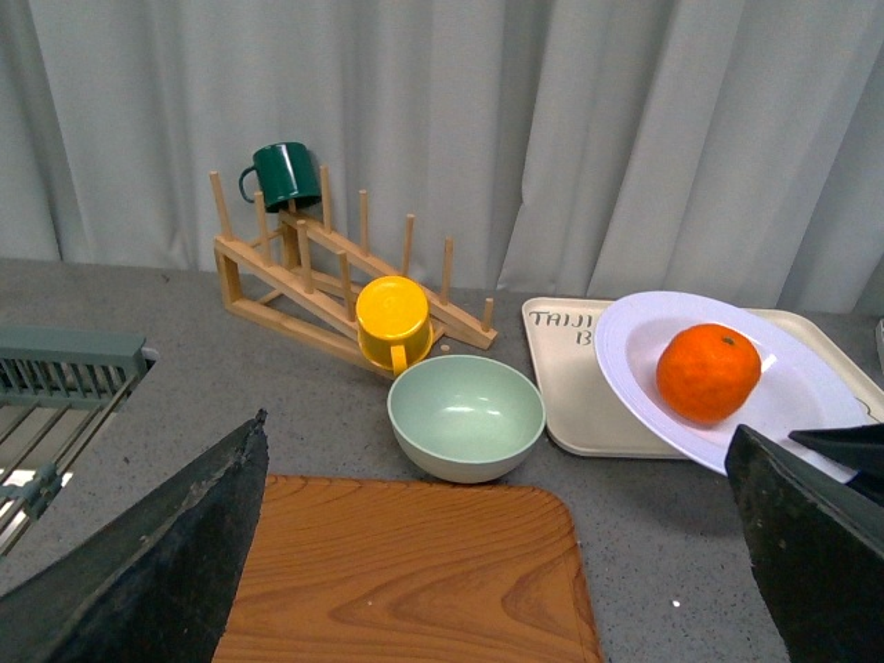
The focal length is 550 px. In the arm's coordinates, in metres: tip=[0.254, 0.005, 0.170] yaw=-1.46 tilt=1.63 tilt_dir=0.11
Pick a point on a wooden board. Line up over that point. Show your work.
Wooden board: at (415, 575)
Spot straight below the gripper: below the image
Error right in the image ≈ -0.021 m
Error up in the image ≈ 0.190 m
Image right, in the arm's axes = (cos(yaw), sin(yaw)) = (cos(-1.46), sin(-1.46)) = (0.111, -0.994)
Image up, in the arm's axes = (-sin(yaw), cos(yaw)) = (0.994, 0.111)
Move = error right × image right + error up × image up = -0.021 × (0.111, -0.994) + 0.190 × (0.994, 0.111) = (0.187, 0.042) m
New position = tip + move = (0.254, 0.005) + (0.187, 0.042) = (0.441, 0.047) m
Length of the move = √(0.187² + 0.042²) = 0.192 m
Already lined up (within 0.02 m)? 0.192 ≥ 0.02, so no
